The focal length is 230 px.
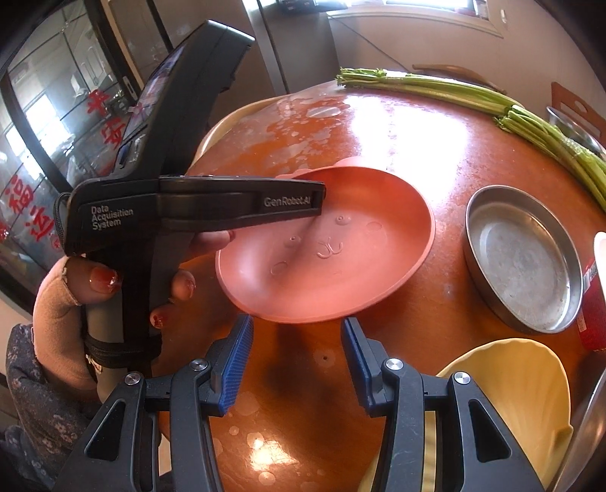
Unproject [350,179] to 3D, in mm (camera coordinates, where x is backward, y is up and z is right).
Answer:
(-190, 68, 44)

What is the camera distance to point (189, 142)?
75 millimetres

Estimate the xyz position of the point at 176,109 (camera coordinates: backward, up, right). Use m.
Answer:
(-0.064, 0.055, -0.045)

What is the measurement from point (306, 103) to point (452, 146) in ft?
0.96

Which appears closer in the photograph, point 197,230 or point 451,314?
point 197,230

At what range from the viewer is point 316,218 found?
0.19m

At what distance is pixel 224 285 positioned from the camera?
0.470 feet

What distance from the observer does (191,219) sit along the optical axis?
7.5 centimetres

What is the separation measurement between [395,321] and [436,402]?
0.254 feet

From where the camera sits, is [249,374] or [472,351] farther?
[249,374]

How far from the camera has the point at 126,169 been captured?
0.06 m

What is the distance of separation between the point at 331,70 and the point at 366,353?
4.309ft

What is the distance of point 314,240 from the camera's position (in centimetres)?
18.1

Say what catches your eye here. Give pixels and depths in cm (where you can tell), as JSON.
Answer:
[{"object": "steel pan", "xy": [523, 261]}, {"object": "pink plate", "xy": [333, 261], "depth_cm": 16.6}, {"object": "yellow shell-shaped dish", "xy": [523, 382]}]

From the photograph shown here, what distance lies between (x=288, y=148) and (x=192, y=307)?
0.23 m

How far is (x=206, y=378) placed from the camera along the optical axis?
7.2 centimetres

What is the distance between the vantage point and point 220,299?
0.18 metres

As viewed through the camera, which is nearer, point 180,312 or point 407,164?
point 180,312
